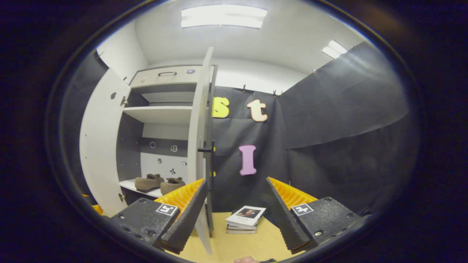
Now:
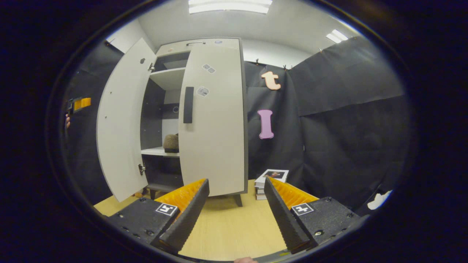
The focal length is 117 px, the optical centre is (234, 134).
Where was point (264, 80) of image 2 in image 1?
[249, 111]
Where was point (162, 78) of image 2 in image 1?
[136, 112]
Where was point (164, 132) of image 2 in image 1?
[143, 165]
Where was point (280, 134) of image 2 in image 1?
[263, 169]
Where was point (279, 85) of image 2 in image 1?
[266, 116]
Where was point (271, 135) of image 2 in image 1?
[253, 171]
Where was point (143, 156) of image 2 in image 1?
[121, 187]
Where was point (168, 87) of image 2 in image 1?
[145, 119]
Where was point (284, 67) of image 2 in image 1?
[274, 93]
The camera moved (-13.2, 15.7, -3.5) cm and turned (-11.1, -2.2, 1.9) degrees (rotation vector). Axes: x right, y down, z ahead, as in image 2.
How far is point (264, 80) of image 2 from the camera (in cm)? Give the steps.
In image 1: (249, 111)
Lens distortion: too large to triangulate
Depth by eye ≈ 107.9 cm
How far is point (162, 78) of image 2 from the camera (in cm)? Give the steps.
In image 1: (136, 112)
Lens distortion: too large to triangulate
Depth by eye ≈ 50.0 cm
